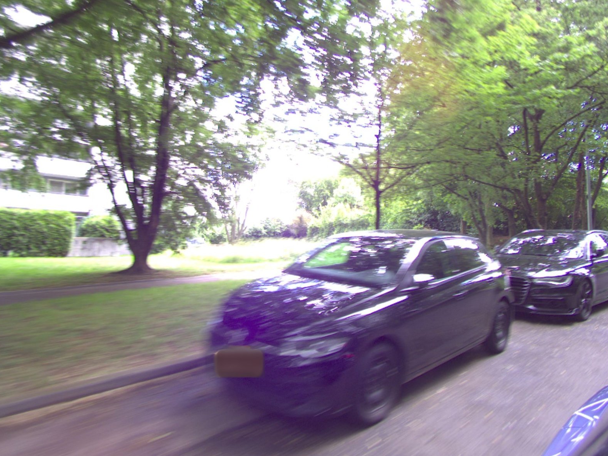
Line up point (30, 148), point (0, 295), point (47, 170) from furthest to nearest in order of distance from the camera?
point (47, 170)
point (30, 148)
point (0, 295)

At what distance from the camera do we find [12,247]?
63.3ft

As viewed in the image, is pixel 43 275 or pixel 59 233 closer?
pixel 43 275

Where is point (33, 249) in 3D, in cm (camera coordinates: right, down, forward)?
(-1460, 112, 1984)

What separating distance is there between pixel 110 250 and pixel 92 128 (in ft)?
40.2

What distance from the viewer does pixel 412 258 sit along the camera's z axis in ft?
11.4

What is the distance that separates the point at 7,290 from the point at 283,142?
8766mm

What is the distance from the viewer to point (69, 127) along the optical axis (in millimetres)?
12243

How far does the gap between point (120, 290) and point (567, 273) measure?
8.63 m

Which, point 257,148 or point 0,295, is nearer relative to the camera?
point 0,295

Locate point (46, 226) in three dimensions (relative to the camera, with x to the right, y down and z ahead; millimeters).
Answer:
(-14182, -84, 20287)

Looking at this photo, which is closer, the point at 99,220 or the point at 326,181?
the point at 99,220

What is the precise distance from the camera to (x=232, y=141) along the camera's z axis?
1555 centimetres

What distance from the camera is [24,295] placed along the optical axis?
845 centimetres

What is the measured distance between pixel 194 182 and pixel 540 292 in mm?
11232

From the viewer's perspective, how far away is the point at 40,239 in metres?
20.1

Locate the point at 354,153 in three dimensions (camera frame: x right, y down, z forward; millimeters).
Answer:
(1595, -2272, 12302)

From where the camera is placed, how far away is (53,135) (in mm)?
12994

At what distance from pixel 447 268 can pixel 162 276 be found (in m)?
10.0

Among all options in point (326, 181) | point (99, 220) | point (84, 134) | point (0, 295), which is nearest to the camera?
point (0, 295)

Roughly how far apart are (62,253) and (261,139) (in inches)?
608

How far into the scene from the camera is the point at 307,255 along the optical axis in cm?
446

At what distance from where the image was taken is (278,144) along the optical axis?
38.6ft
